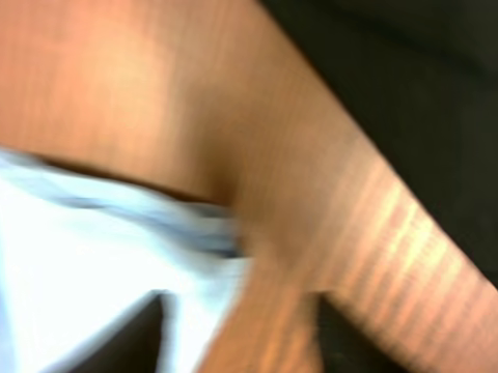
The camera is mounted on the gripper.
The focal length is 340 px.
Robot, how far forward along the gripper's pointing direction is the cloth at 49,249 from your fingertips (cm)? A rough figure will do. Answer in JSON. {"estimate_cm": 5}
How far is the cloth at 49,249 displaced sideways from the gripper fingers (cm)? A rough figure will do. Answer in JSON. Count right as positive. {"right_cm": -9}
